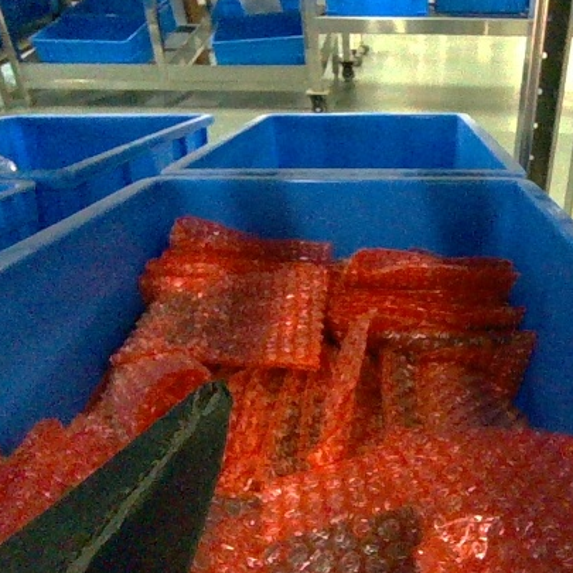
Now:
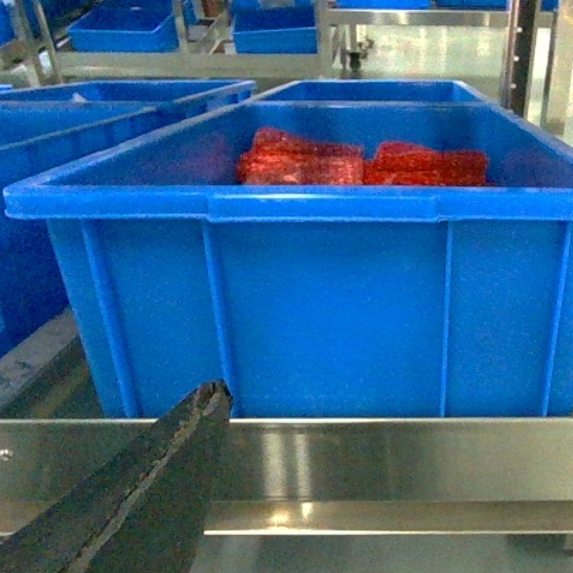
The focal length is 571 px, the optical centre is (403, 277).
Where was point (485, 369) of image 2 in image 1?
out of view
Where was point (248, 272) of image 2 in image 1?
out of view
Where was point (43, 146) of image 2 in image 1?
out of view
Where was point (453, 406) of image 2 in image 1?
out of view
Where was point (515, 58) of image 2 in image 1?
[539, 94]
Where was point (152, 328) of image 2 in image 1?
out of view
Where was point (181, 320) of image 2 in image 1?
out of view
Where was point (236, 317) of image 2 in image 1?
out of view
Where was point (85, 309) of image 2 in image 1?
out of view
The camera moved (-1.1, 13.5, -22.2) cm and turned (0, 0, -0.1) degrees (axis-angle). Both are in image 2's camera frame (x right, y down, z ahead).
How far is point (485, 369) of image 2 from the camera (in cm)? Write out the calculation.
Match in image 1: out of view, so can't triangulate
Depth by eye ≈ 35.6 cm
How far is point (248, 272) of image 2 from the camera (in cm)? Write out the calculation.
Match in image 1: out of view, so can't triangulate
Depth by eye ≈ 32.2 cm
